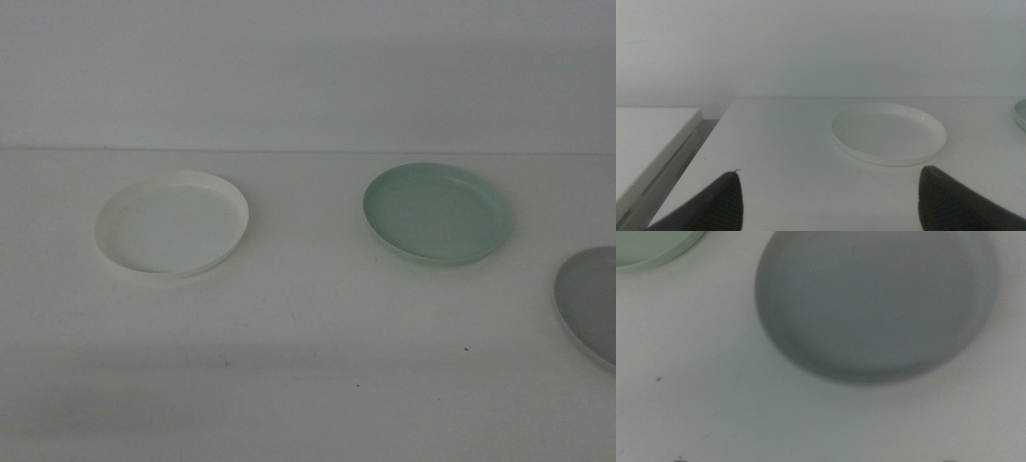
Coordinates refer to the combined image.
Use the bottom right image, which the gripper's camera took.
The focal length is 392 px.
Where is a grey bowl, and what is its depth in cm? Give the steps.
Location: (876, 302)
Edge pixels: (756, 307), (992, 307)
Size in pixels = 992 - 756 = 236 px
Physical size ≈ 17.9 cm
Depth = focal length · physical size / size in pixels = 392 · 17.9 / 236 = 29.7 cm
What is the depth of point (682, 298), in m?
0.363
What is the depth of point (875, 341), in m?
0.303
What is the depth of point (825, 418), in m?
0.293
